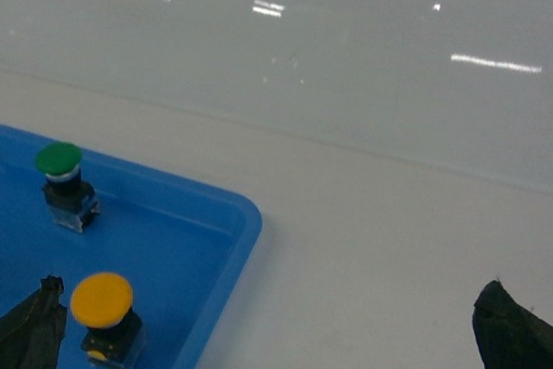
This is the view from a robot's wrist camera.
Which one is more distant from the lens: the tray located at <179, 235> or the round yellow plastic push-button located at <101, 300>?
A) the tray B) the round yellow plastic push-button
A) the tray
